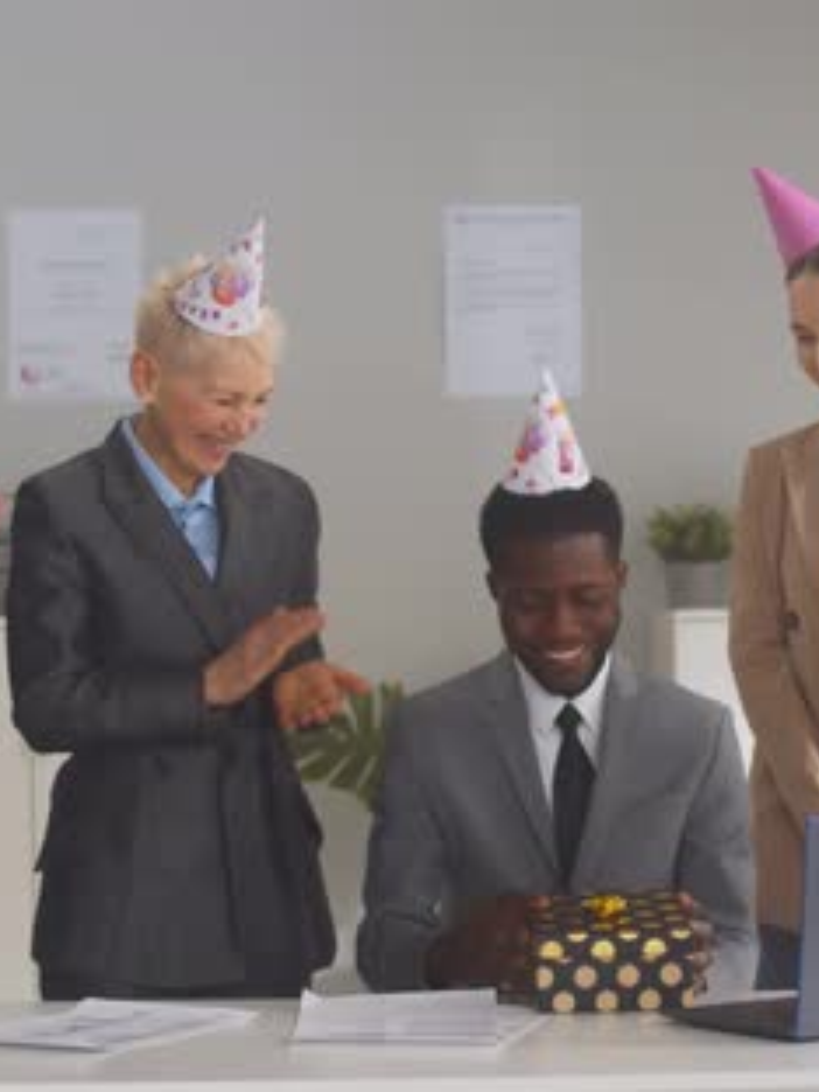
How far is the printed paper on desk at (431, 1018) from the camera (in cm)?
215.4
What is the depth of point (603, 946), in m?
2.238
